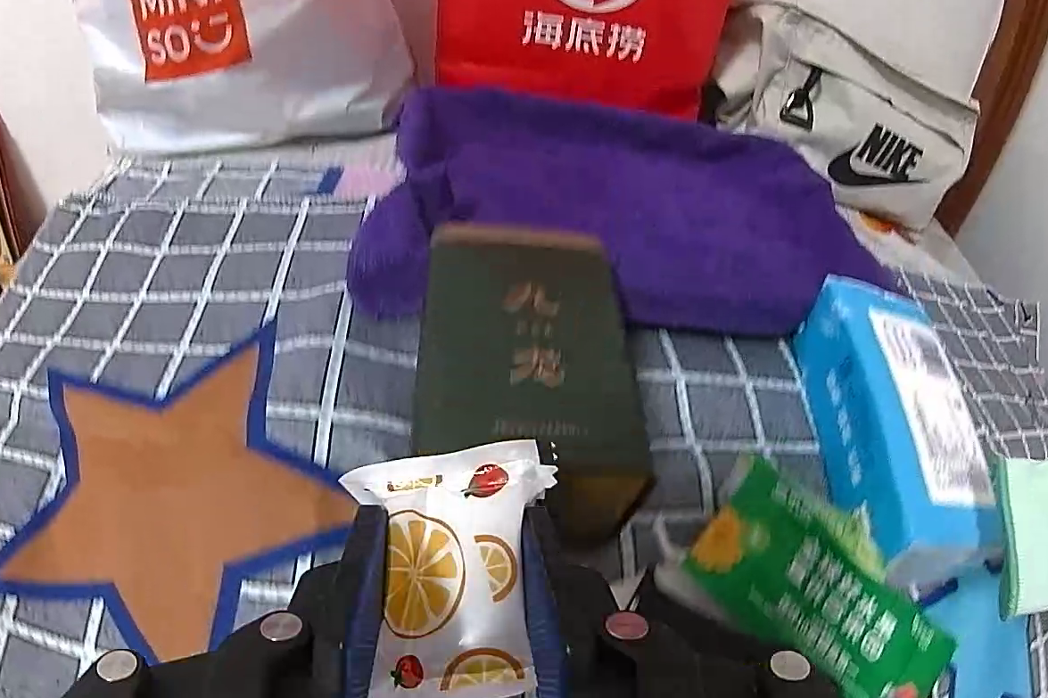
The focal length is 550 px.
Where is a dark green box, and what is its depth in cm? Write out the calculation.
Pixel: (532, 363)
Opposite edges: (415, 377), (640, 396)
Size in pixels = √((640 − 415)² + (396 − 377)²) = 226 px
Actual size ≈ 7.7 cm
Depth = focal length × actual size / size in pixels = 550 × 7.7 / 226 = 18.7 cm
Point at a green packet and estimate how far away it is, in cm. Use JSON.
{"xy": [826, 568], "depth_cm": 15.5}
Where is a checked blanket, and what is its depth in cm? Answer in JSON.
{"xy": [103, 265], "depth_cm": 28.6}
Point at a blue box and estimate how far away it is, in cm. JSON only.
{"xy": [897, 416], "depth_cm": 18.9}
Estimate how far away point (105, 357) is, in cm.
24.5
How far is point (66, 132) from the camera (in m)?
0.49
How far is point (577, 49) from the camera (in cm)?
35.9
